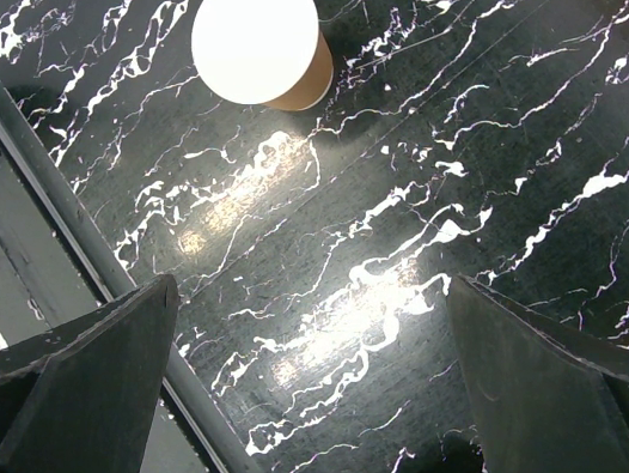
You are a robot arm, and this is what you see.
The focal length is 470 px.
please estimate depth for the spot at [318, 236]
Answer in m. Digits only.
Answer:
0.388
Find the depth of the spot at [6, 277]. Answer in m. Digits only.
Answer:
0.482
How much depth separates the spot at [541, 426] from the spot at [323, 286] in m? Digits only.
Answer:
0.299
